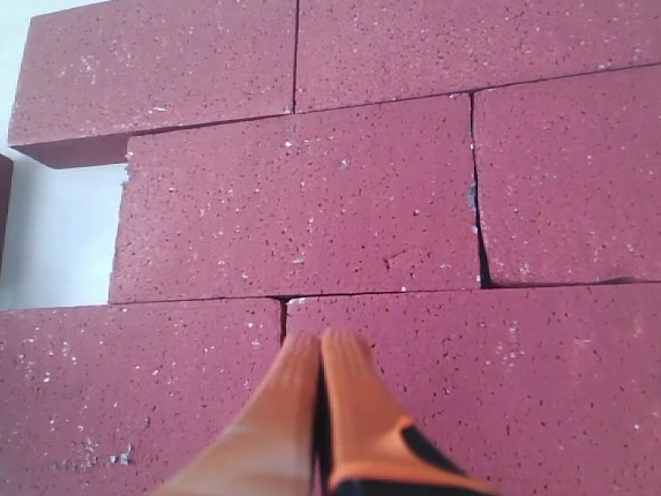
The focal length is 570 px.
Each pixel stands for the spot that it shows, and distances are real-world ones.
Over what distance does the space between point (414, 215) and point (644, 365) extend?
0.135 m

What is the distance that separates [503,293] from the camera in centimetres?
30.3

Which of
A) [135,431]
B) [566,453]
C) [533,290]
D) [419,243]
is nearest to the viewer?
[566,453]

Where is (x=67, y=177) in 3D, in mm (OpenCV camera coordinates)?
(-218, -59, 470)

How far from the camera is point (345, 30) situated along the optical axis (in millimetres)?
371

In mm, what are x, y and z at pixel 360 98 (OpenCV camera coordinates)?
(19, -94, 356)

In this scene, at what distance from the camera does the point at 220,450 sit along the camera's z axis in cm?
7.4

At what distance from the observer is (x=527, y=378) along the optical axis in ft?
0.951

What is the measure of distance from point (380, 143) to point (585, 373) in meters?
0.168

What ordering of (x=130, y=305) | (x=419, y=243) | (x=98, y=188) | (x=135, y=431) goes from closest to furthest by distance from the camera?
(x=419, y=243) < (x=135, y=431) < (x=130, y=305) < (x=98, y=188)

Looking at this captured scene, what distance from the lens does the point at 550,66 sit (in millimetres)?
324

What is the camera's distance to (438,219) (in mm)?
323

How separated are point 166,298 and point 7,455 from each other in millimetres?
142

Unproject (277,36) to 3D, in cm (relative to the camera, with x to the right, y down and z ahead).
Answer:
(-3.7, -14.6, 38.7)

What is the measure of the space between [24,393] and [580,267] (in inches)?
13.75

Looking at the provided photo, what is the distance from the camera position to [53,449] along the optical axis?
36.2 centimetres

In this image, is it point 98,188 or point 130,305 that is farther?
point 98,188

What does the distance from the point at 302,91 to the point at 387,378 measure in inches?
7.46

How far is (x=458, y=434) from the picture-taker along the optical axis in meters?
0.294

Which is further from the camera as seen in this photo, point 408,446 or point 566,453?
point 566,453

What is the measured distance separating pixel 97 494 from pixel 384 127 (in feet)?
0.914

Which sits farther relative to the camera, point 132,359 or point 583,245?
point 132,359

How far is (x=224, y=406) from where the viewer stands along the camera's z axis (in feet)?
1.101
